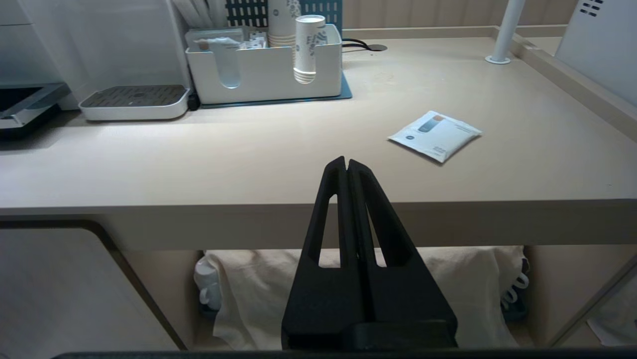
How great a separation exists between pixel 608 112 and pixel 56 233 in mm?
885

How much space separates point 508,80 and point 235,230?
64.6 centimetres

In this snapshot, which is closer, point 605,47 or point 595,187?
point 595,187

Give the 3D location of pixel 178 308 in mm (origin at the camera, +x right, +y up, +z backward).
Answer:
(-300, -265, -687)

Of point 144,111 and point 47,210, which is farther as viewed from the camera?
point 144,111

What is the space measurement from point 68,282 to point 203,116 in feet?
1.158

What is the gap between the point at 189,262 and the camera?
0.727 meters

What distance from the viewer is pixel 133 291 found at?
543 mm

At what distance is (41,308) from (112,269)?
8.75 inches

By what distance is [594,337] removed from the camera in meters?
0.765

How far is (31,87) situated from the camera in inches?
22.91

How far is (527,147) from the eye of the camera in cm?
50.1

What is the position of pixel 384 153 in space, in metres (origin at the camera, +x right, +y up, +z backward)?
(0.100, 0.047, -0.498)

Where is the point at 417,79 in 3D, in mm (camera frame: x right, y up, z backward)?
(215, 230, -710)

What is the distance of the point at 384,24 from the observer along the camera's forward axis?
93.1 centimetres

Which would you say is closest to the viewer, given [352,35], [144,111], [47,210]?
[47,210]

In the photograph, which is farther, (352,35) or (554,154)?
(352,35)

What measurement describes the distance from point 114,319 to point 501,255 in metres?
0.795

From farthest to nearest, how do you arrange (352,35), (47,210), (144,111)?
(352,35) → (144,111) → (47,210)

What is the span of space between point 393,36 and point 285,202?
71.7cm

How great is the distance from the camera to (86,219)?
1.453 feet

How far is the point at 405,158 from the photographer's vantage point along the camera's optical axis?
0.487 meters

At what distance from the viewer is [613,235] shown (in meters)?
0.460
